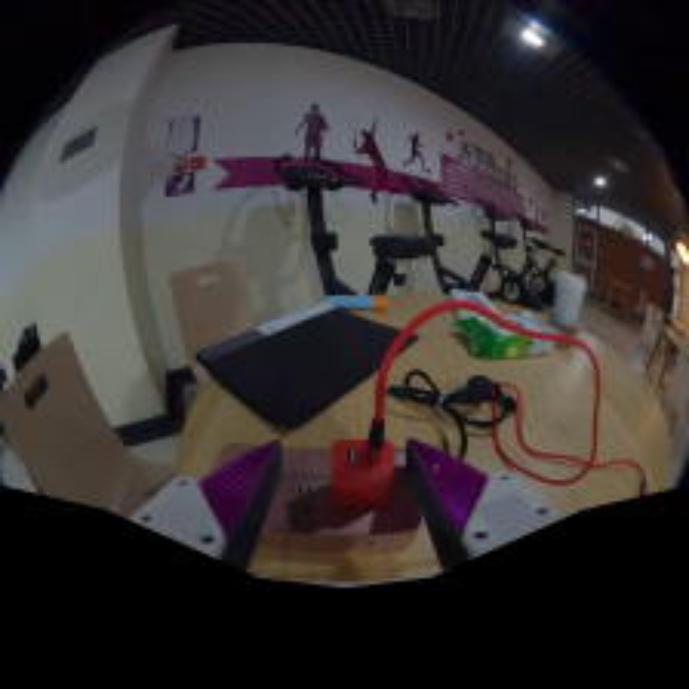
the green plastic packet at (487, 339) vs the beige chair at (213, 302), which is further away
the beige chair
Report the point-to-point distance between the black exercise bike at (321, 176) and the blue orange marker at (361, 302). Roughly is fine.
~107 centimetres
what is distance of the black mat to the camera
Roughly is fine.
~37 centimetres
